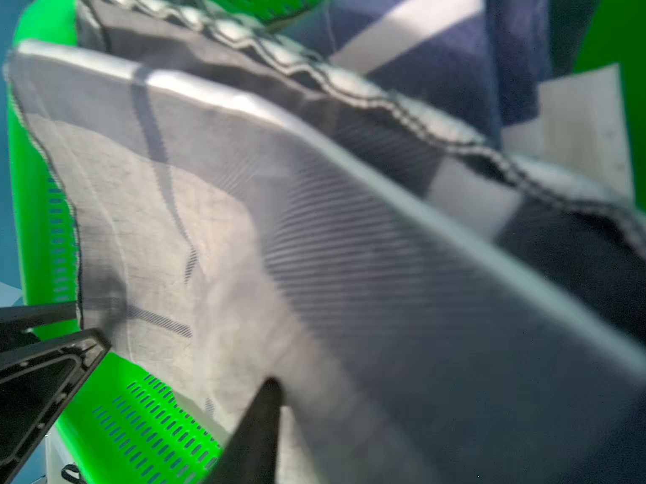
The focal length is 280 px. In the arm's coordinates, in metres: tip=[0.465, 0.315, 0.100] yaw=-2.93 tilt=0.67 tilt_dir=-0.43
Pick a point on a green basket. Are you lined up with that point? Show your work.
Green basket: at (144, 451)
Spot straight below the gripper: (314, 405)
Offset right in the picture ≈ -0.159 m
Offset up in the picture ≈ -0.101 m
Picture right, in the arm's axes = (cos(yaw), sin(yaw)) = (cos(-2.93), sin(-2.93)) = (-0.978, -0.210)
Picture up, in the arm's axes = (-sin(yaw), cos(yaw)) = (0.210, -0.978)
Move = offset right × picture right + offset up × picture up = -0.159 × (-0.978, -0.210) + (-0.101) × (0.210, -0.978) = (0.134, 0.132) m
Target = tip + move = (0.465, 0.315) + (0.134, 0.132) = (0.599, 0.447) m
Length of the move = √(0.134² + 0.132²) = 0.188 m
Lined up (within 0.02 m)? 0.188 ≥ 0.02, so no
